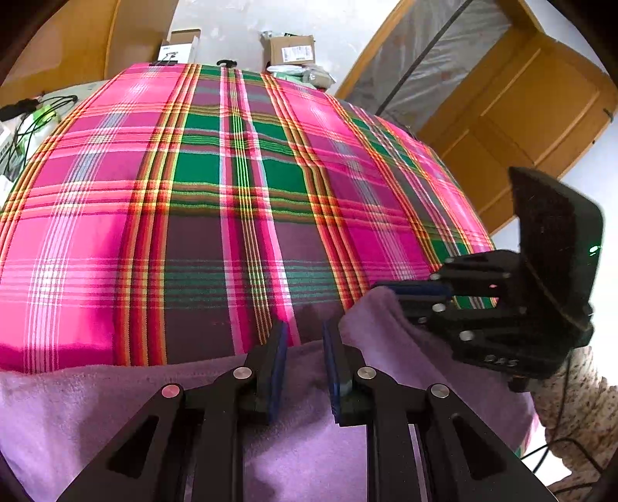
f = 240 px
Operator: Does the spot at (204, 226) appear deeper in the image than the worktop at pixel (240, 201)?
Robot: no
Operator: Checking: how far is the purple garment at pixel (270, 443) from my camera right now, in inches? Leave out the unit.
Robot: 3.4
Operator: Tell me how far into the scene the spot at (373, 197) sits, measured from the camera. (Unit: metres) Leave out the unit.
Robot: 0.246
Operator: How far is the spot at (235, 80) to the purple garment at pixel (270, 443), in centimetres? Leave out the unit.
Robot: 44.1
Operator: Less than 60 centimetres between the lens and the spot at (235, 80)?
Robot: yes
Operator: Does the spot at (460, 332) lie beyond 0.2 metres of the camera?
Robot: no
